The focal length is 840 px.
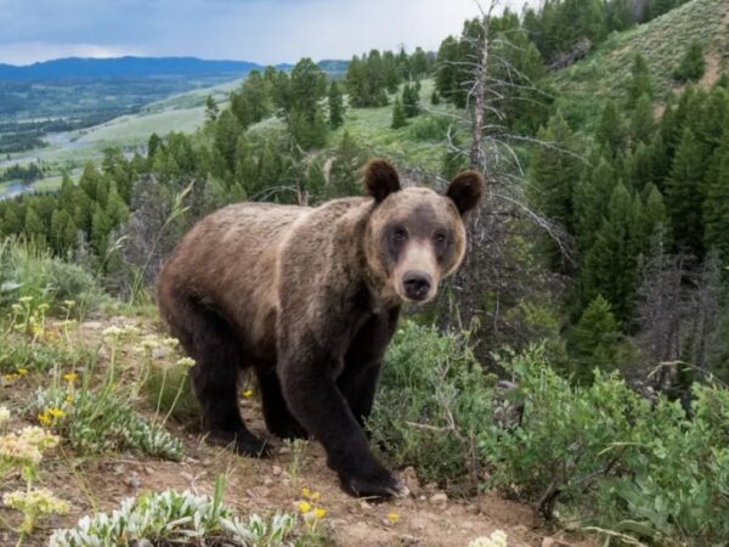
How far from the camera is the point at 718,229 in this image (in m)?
50.9

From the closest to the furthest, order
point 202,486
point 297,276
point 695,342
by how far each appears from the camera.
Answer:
1. point 202,486
2. point 297,276
3. point 695,342

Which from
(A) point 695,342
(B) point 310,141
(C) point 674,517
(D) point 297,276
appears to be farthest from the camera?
(B) point 310,141

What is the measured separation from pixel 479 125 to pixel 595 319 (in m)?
29.5

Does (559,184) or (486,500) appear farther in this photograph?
(559,184)

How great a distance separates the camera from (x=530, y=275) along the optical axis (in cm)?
1562

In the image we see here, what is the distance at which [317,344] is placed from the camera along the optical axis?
454cm

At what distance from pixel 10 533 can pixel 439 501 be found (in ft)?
7.49

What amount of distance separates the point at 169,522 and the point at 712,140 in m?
61.1

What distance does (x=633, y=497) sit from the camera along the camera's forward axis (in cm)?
337

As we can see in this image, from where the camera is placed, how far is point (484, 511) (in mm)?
4293

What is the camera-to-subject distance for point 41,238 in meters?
9.02

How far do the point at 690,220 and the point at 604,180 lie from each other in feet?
20.2

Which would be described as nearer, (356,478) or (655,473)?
(655,473)

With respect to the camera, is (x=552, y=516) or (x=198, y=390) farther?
(x=198, y=390)

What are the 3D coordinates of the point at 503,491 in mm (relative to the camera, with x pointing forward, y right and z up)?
(4484, 743, -1165)

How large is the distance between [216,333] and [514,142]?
6247cm

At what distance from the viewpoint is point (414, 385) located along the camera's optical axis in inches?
226

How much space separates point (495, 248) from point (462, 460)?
27.8 ft

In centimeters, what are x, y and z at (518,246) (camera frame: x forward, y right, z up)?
(1797, 329, 59)

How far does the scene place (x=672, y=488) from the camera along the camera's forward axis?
141 inches

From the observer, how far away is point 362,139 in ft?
238

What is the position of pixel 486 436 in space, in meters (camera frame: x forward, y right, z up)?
(4.07, 0.59, -0.79)
